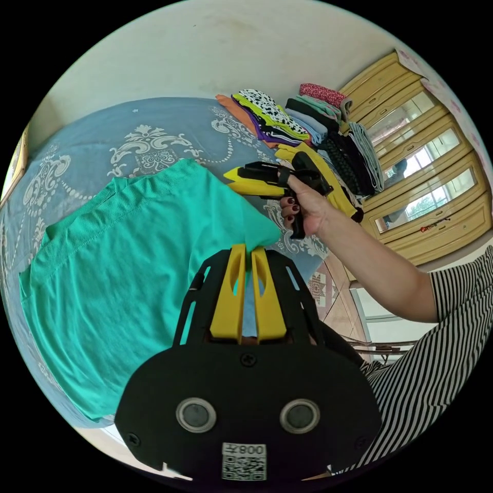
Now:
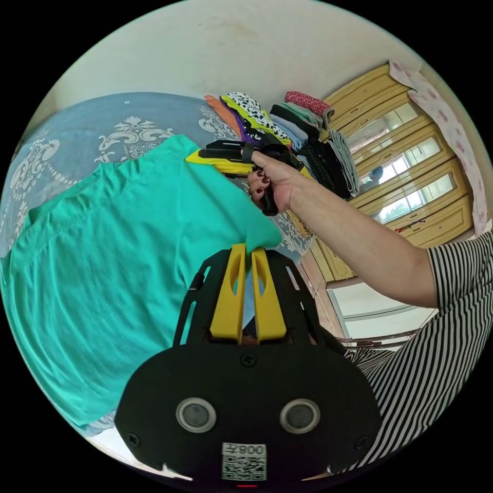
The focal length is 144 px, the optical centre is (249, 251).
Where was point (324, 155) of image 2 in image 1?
[346, 150]
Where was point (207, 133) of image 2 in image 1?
[221, 135]
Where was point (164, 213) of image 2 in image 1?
[178, 225]
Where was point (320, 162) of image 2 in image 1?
[342, 157]
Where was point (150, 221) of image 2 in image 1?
[164, 233]
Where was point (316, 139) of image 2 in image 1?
[336, 132]
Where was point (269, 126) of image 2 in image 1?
[285, 122]
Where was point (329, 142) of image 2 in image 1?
[350, 135]
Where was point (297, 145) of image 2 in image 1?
[316, 139]
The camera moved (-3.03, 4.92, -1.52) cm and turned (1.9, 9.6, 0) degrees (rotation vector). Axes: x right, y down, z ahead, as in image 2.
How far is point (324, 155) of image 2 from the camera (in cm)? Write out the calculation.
Same point in image 1: (346, 150)
Lens distortion: too large to triangulate
Estimated depth ~ 120.9 cm
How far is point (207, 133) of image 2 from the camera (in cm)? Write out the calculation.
Same point in image 1: (221, 135)
Lens distortion: too large to triangulate
Estimated depth ~ 74.9 cm
